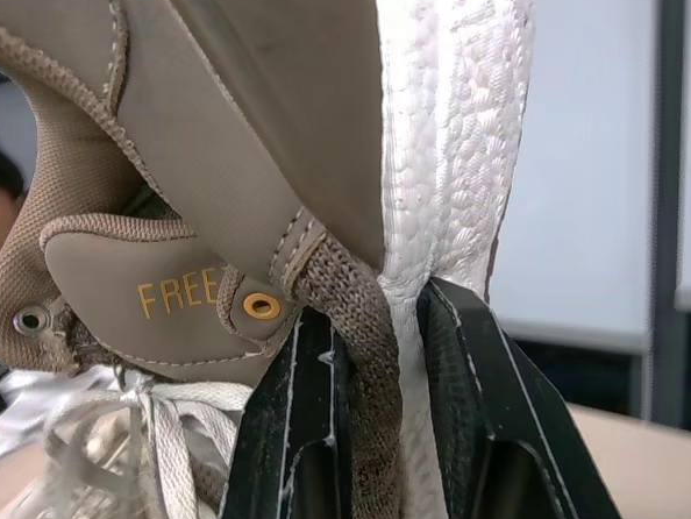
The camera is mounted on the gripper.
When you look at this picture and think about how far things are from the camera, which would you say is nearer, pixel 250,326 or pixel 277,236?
I'd say pixel 277,236.

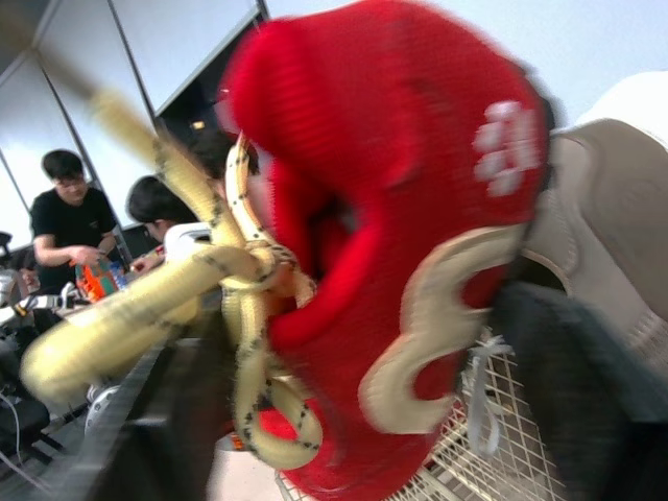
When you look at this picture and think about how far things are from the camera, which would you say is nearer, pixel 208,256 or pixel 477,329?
I'd say pixel 208,256.

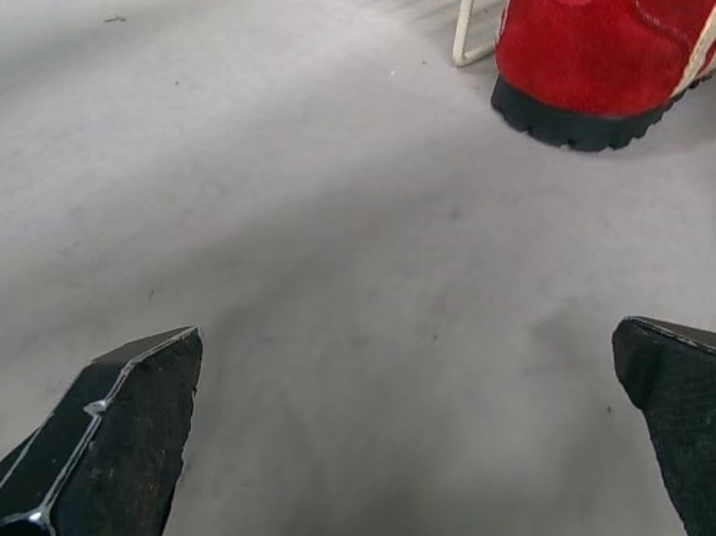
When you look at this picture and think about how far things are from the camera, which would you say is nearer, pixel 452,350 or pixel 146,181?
I'd say pixel 452,350.

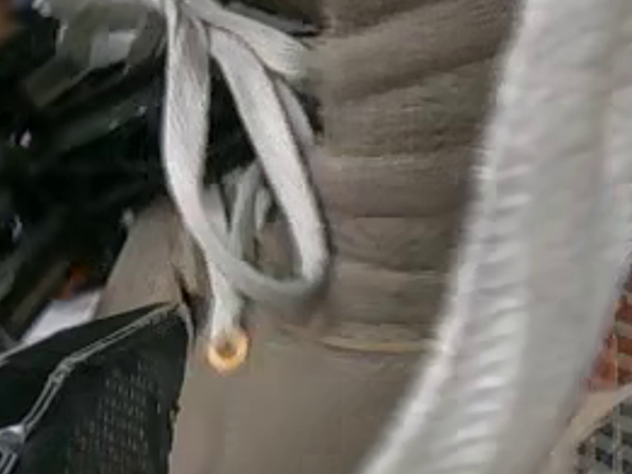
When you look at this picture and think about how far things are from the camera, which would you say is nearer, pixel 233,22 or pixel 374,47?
I'd say pixel 374,47.

